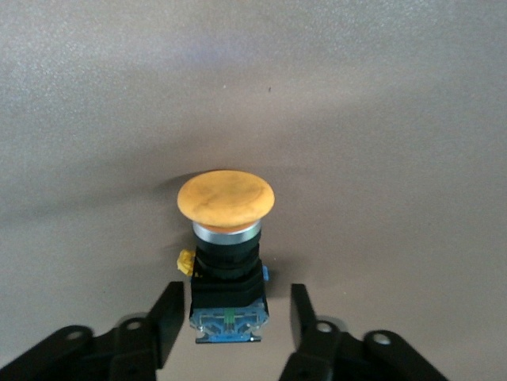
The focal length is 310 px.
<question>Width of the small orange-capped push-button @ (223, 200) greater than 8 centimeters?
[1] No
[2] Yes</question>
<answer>[1]</answer>
